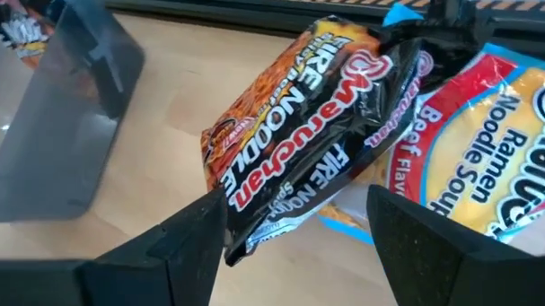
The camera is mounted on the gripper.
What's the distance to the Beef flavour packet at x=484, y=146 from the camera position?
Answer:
5.1 inches
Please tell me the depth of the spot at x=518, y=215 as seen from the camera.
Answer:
4.8 inches
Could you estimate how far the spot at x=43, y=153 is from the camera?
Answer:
8.3 inches
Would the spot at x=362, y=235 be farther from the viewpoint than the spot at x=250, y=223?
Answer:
Yes
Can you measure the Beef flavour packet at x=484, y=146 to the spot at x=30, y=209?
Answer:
11.1 inches
